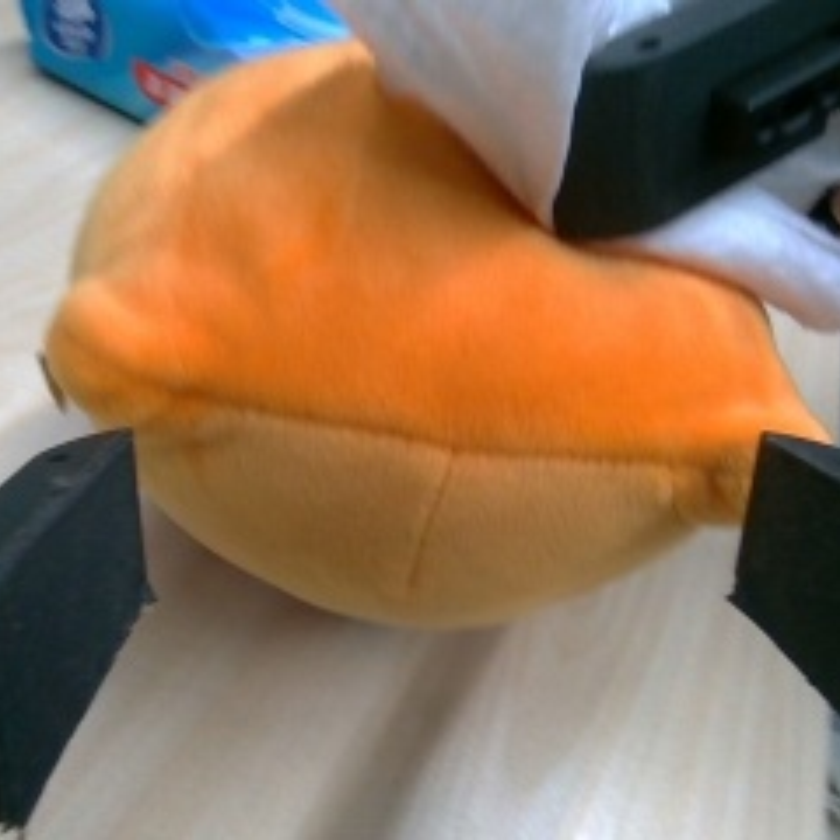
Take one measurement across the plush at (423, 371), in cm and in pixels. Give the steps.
True span ≈ 7.1 cm
Endpoints: (284, 588), (525, 215)
Apparent span = √((525 − 284)² + (588 − 215)²) = 444 px
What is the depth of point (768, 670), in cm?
20.2
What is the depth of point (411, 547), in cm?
11.5
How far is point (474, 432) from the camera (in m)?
0.107
